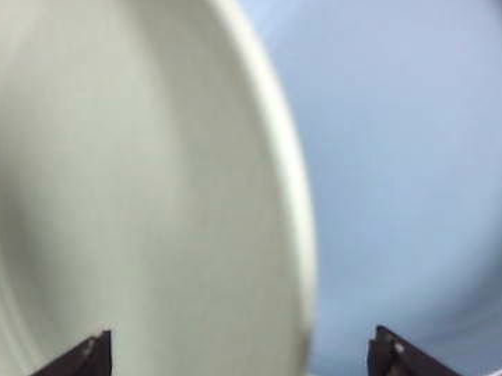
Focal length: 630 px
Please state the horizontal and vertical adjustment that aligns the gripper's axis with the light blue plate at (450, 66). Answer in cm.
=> Right by 8.3 centimetres, then up by 4.1 centimetres
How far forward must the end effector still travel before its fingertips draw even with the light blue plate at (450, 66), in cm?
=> 14.5 centimetres
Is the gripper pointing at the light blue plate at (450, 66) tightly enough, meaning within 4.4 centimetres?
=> No
